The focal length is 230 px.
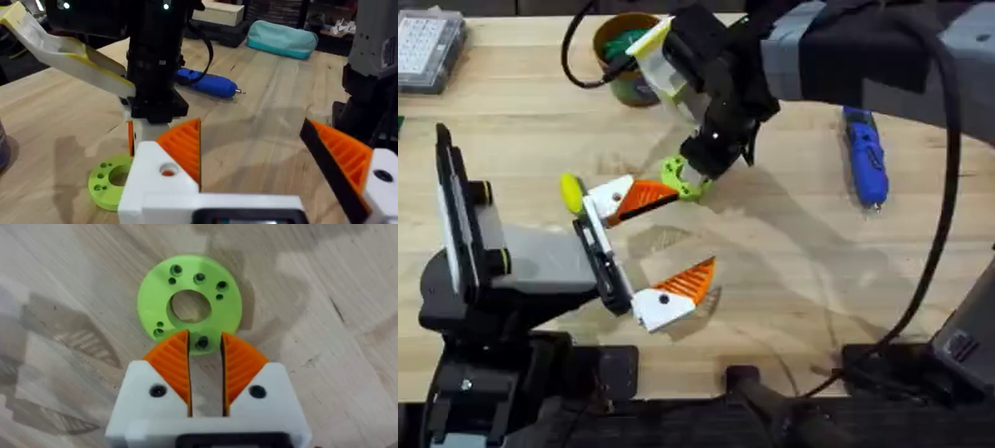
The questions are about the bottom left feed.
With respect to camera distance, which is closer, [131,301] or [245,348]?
[245,348]

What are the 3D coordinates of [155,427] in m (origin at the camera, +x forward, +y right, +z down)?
(0.096, -0.019, 0.040)

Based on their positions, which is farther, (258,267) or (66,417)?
(66,417)

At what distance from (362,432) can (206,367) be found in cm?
19.6

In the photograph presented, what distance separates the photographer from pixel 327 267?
18.6 centimetres

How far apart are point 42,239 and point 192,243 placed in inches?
5.01

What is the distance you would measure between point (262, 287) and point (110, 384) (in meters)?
0.191

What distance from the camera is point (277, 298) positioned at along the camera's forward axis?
20.0cm

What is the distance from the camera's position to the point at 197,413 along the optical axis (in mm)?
262

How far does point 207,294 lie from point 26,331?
0.191 meters

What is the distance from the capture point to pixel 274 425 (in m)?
0.098

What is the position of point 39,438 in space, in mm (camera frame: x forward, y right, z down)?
(299, -213, 139)

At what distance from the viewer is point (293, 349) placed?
0.721 feet

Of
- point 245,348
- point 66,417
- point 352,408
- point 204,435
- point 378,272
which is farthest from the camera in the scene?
point 66,417

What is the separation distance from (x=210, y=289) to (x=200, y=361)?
82 mm

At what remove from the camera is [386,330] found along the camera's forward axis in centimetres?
20.6

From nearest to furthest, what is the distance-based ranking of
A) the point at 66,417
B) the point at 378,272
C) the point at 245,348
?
the point at 245,348, the point at 378,272, the point at 66,417

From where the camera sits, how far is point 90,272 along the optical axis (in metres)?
0.201

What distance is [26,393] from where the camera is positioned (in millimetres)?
267

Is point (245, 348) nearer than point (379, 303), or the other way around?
point (245, 348)

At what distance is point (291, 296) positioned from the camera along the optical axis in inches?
7.82

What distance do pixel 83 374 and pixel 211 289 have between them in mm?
172

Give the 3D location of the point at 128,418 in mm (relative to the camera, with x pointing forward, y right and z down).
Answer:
(102, -33, 38)
